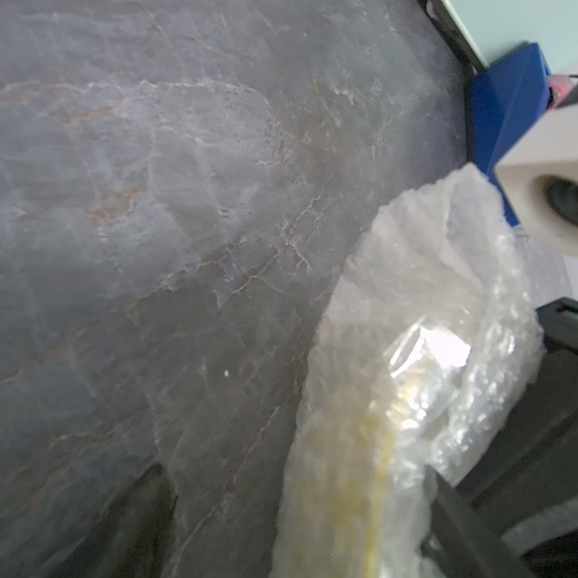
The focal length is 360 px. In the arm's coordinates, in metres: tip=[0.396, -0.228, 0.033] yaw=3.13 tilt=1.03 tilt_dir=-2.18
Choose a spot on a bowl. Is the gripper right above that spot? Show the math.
Bowl: at (389, 434)
Going straight down, the gripper lands at: (288, 473)
Error right in the image ~ 0.003 m
Error up in the image ~ 0.010 m
Image right, in the arm's axes = (cos(yaw), sin(yaw)) = (cos(3.13), sin(3.13)) = (-1.000, 0.012)
Image up, in the arm's axes = (-sin(yaw), cos(yaw)) = (-0.012, -1.000)
Move = error right * image right + error up * image up = 0.003 * (-1.000, 0.012) + 0.010 * (-0.012, -1.000) = (-0.003, -0.010) m
Target = tip + move = (0.396, -0.228) + (-0.003, -0.010) = (0.393, -0.238) m
Length of the move = sqrt((-0.003)**2 + (-0.010)**2) = 0.010 m
Lined up (within 0.02 m)? 0.010 < 0.02, so yes
